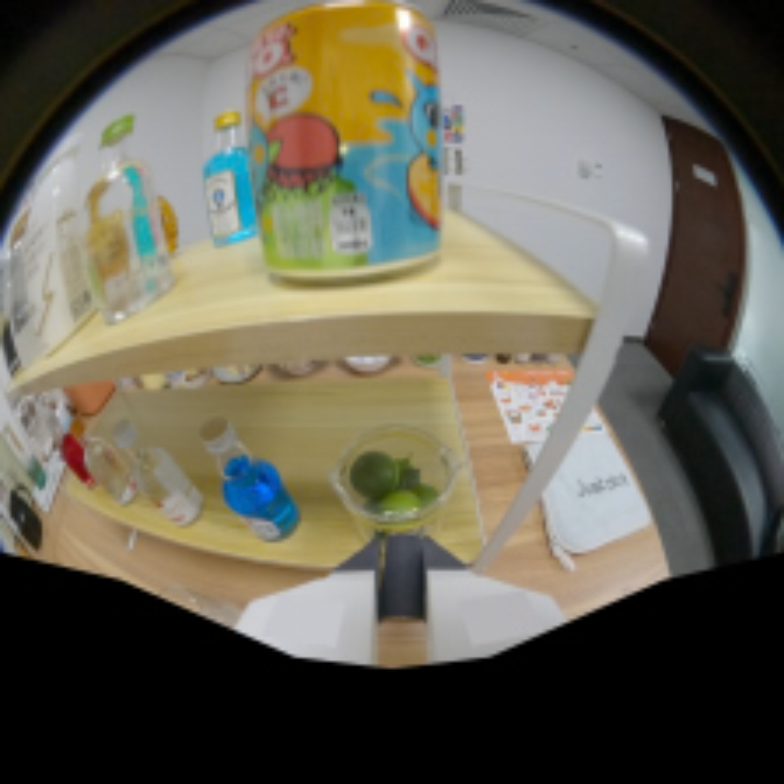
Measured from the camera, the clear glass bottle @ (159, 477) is 0.156 m away.
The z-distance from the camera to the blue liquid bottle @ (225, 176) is 0.121 m.
